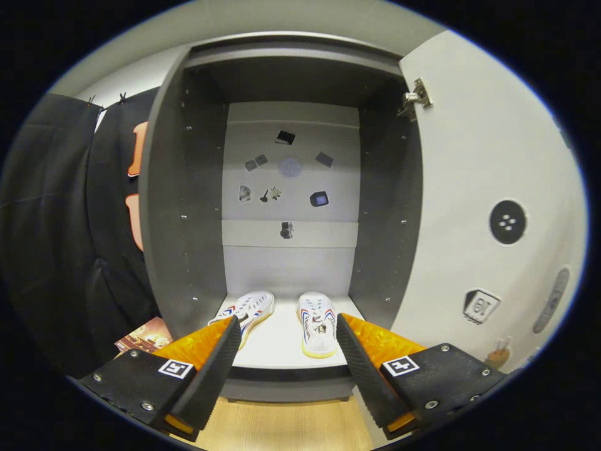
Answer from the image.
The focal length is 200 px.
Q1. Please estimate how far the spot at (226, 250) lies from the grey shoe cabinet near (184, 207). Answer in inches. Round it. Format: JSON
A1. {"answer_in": 9}

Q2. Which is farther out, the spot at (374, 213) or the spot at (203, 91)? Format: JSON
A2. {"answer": "spot at (374, 213)"}

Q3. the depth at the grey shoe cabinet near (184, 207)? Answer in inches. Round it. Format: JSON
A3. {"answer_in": 11}

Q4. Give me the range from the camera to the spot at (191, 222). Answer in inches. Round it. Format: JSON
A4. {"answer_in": 12}

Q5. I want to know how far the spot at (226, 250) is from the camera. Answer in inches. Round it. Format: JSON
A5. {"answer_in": 19}

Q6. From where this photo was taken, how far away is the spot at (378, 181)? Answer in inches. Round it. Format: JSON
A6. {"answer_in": 16}

